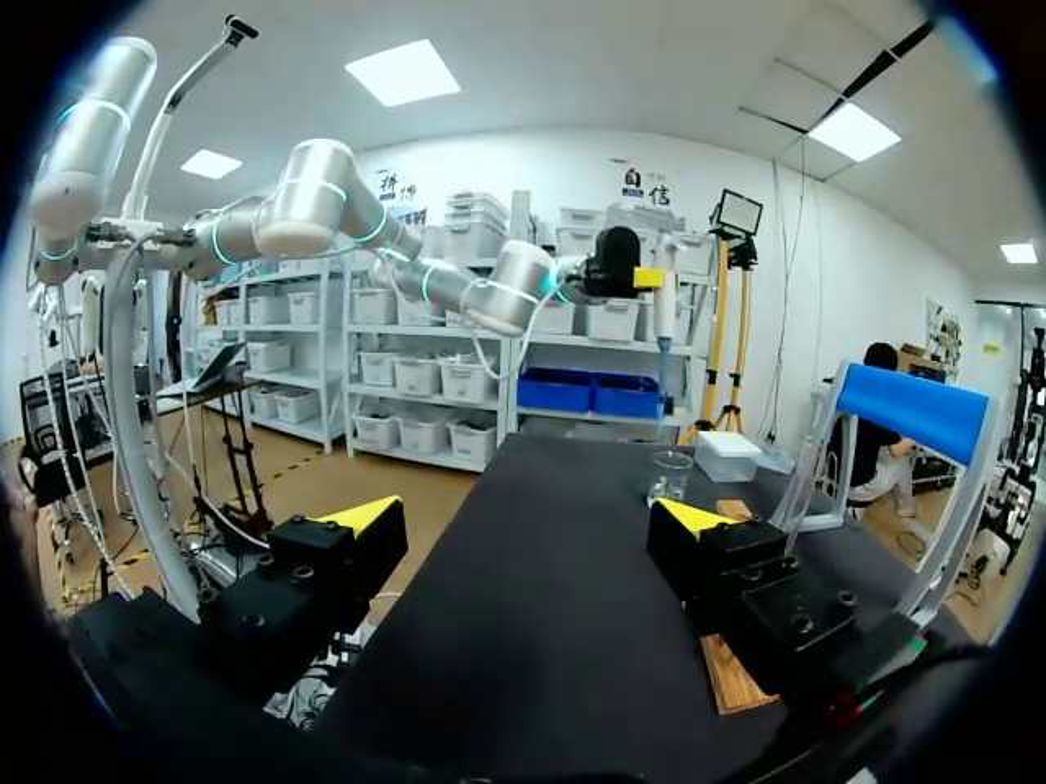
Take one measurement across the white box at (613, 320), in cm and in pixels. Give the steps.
Actual size: about 27.6 cm
Endpoints: (585, 320), (636, 320)
Apparent size = 636 - 585 = 51 px
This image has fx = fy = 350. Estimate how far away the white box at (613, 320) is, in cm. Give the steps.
Depth = focal length * actual size / apparent size = 350 * 27.6 / 51 = 189.4 cm
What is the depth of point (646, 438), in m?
2.288
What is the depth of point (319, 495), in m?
1.701
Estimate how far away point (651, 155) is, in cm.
210.9
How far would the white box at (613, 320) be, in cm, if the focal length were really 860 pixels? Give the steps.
Depth = focal length * actual size / apparent size = 860 * 27.6 / 51 = 465.4 cm
